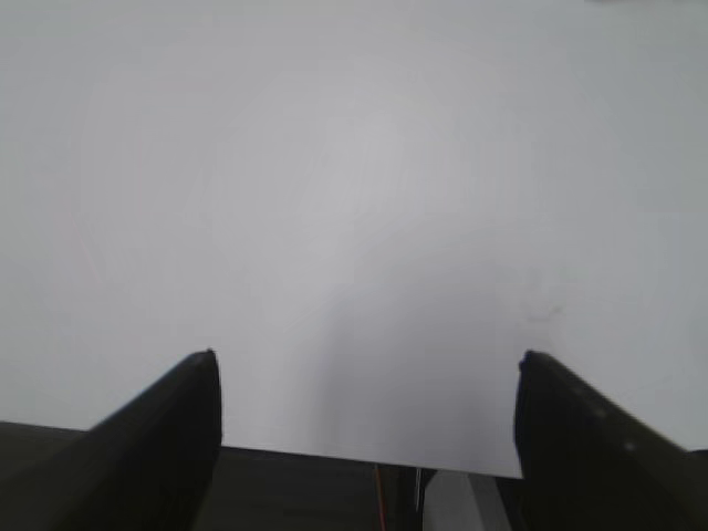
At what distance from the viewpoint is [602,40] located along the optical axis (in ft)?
0.99

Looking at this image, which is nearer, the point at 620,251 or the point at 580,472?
the point at 580,472

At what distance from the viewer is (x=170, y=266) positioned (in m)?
0.31

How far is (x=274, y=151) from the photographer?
0.31m

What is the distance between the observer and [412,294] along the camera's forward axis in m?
0.30

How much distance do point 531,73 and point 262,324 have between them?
0.666 feet

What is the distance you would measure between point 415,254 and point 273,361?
0.319 feet

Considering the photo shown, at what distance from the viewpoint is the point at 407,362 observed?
0.970 ft

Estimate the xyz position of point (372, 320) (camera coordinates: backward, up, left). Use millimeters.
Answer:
(-296, -38, -8)

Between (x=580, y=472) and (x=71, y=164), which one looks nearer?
(x=580, y=472)

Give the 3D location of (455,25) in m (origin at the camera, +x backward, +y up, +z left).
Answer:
(-0.304, 0.125, -0.054)

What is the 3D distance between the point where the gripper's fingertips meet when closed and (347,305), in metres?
0.18

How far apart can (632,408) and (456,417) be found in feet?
0.30

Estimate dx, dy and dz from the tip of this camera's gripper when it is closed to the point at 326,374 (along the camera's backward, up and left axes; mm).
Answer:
(-177, -35, 19)

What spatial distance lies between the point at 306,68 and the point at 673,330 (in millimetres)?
243

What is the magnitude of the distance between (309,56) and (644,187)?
0.648 feet

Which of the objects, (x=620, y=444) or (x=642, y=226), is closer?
(x=620, y=444)

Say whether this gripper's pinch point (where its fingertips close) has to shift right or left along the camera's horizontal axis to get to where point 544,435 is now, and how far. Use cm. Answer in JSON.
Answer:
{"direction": "right", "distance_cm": 3.3}

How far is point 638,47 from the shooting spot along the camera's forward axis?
300 millimetres

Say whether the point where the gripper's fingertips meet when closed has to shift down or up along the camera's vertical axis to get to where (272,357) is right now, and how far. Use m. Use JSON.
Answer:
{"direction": "down", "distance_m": 0.027}

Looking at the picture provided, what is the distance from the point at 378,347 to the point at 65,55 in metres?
0.25

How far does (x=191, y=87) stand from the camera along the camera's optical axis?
0.31 m

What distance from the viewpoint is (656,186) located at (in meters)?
0.29

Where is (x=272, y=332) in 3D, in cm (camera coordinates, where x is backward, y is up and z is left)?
(-29.9, -4.5, 4.7)

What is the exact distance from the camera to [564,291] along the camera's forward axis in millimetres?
294
